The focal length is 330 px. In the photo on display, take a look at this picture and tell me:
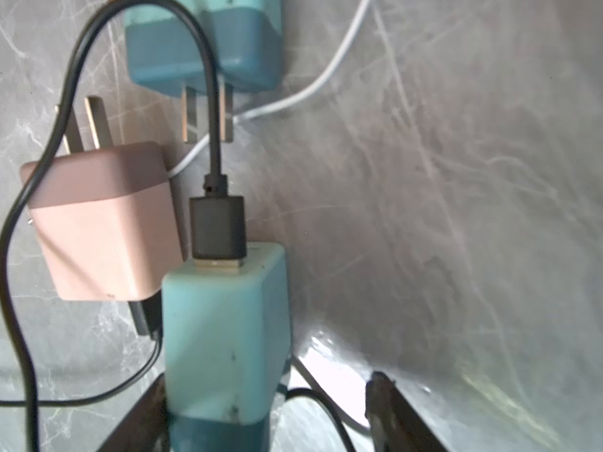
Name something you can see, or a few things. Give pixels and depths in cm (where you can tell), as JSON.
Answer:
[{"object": "pink charger", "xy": [103, 227], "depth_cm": 9.3}, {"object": "teal charger", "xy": [224, 349], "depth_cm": 7.7}, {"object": "black cable", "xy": [214, 121]}]

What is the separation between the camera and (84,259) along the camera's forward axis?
0.320ft

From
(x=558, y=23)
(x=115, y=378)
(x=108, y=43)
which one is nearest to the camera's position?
(x=558, y=23)

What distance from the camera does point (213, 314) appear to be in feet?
0.251

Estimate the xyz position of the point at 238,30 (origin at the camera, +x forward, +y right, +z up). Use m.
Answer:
(0.076, -0.016, 0.045)

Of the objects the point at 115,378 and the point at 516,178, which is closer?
the point at 516,178

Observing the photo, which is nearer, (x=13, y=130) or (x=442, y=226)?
(x=442, y=226)

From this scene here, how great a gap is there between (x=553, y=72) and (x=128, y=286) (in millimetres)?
130

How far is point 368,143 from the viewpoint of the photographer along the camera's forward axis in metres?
0.100

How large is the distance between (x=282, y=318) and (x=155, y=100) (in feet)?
0.276

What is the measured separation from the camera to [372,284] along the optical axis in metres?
0.107

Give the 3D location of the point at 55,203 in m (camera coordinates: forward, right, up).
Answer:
(0.093, -0.076, 0.007)

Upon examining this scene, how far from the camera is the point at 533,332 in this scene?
100mm

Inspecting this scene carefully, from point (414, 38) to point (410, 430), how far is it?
0.307ft

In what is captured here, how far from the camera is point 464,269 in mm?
101

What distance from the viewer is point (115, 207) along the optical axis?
9.0 cm

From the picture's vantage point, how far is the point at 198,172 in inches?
4.47

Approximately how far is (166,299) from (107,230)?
0.107ft
